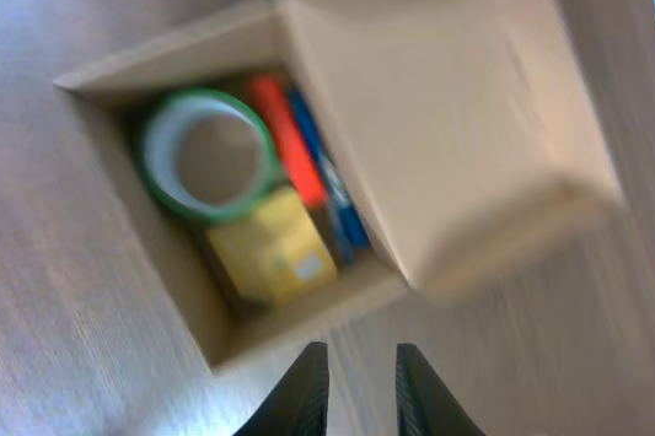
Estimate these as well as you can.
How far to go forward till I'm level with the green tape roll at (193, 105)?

21.6 cm

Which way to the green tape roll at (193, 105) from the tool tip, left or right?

left

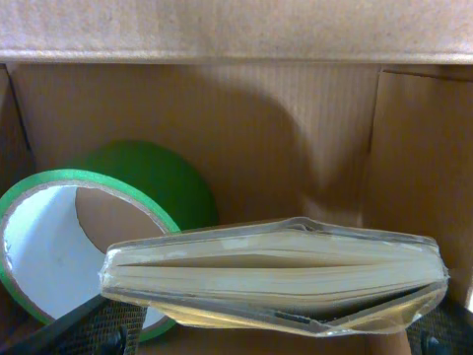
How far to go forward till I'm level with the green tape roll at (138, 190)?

4.0 cm

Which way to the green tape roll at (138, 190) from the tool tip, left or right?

left

